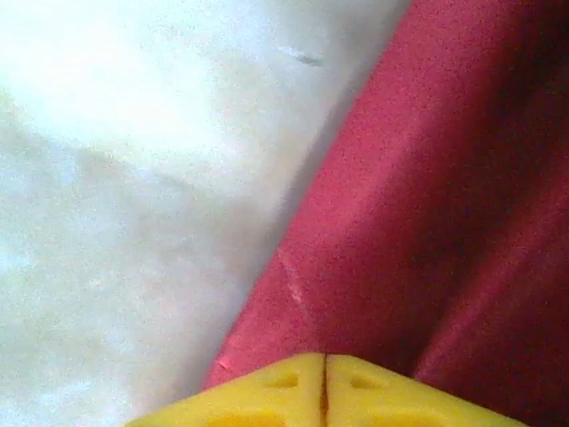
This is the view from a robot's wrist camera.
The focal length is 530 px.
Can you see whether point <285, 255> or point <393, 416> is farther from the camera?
Point <285, 255>.
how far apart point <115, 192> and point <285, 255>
4.0cm.
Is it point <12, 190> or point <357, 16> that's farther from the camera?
Point <357, 16>.
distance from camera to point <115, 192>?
8.7cm.
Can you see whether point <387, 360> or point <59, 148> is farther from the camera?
Point <387, 360>.
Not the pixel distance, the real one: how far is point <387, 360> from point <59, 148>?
7.9cm.
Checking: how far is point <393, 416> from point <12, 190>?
6.2cm.
